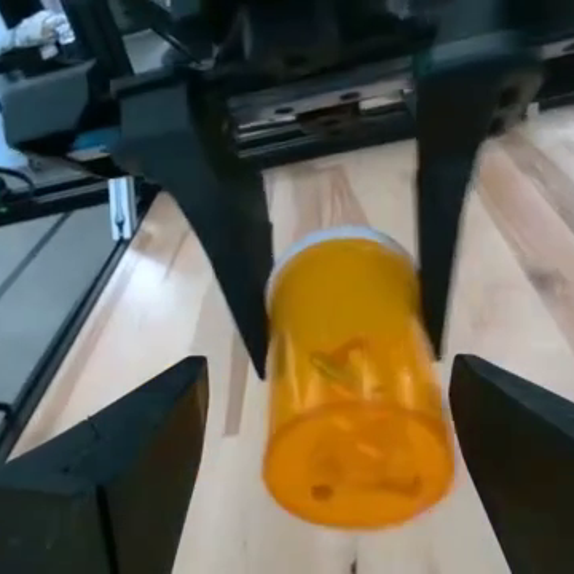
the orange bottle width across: 4 centimeters.
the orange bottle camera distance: 11 centimeters.
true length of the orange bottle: 8 centimeters.
